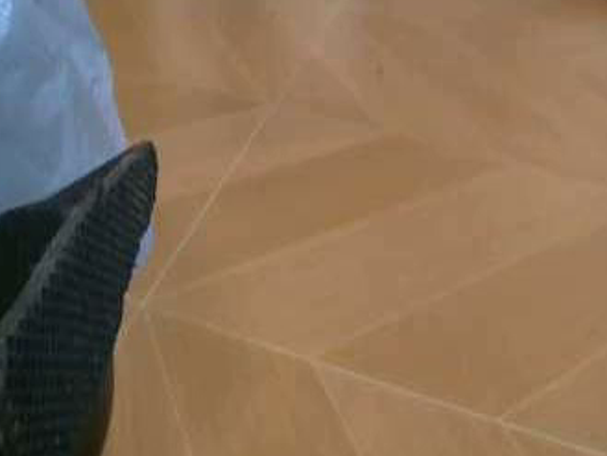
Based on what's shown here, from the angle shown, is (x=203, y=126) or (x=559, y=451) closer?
(x=559, y=451)

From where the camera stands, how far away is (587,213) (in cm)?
84.7

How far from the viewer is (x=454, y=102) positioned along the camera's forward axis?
1.055 meters

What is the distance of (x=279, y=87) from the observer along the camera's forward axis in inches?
42.05

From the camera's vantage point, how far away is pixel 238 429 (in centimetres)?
60.9

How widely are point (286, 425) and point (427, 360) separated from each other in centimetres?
16.7

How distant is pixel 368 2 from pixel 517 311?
805 mm

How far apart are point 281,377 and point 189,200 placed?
0.279 metres

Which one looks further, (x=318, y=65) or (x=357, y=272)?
(x=318, y=65)

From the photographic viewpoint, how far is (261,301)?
718 mm

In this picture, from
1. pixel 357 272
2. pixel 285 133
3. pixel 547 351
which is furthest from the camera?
pixel 285 133

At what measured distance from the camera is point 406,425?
613 mm

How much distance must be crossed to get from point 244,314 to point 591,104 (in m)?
0.742

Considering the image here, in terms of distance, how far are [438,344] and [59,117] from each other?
20.60 inches

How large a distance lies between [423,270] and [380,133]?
26.7cm

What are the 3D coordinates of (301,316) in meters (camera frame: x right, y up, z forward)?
(0.000, -0.075, 0.705)

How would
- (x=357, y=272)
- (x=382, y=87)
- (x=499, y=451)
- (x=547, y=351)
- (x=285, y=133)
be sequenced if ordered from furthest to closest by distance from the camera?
(x=382, y=87)
(x=285, y=133)
(x=357, y=272)
(x=547, y=351)
(x=499, y=451)

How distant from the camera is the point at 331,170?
2.953 ft

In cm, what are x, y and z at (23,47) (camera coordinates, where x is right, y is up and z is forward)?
(-10.1, 4.9, 22.1)

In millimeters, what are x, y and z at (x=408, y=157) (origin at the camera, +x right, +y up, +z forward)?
(167, 83, 932)

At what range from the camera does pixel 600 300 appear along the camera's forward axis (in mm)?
733

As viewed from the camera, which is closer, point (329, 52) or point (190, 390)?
point (190, 390)

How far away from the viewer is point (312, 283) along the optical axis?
742 mm
